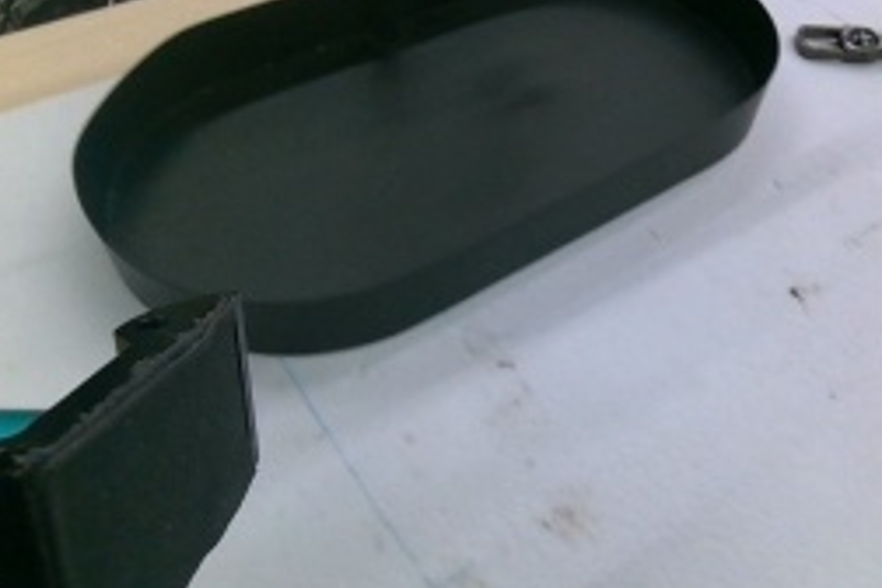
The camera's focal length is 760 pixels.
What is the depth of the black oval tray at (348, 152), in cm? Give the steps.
Actual size ≈ 29.5 cm
Opposite edges: (105, 242), (769, 21)
Size in the image = √((769 - 105)² + (242 - 21)²) = 700 px
Distance from the camera = focal length × actual size / size in the image = 760 × 29.5 / 700 = 32.0 cm
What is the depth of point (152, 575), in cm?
7.0
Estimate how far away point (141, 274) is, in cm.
23.4
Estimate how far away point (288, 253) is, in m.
0.274
